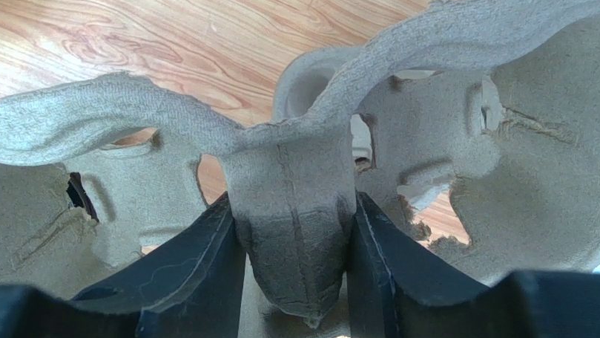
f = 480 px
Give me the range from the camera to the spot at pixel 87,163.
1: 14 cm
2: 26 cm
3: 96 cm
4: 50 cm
1
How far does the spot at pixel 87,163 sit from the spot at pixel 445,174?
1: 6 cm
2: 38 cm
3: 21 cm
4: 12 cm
4
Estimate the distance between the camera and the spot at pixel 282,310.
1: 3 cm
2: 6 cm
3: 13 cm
3
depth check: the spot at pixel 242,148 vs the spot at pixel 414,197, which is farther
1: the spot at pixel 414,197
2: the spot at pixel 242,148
1
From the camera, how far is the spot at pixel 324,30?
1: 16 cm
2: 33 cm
2
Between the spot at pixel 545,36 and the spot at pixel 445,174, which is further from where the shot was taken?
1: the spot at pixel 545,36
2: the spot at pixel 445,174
2
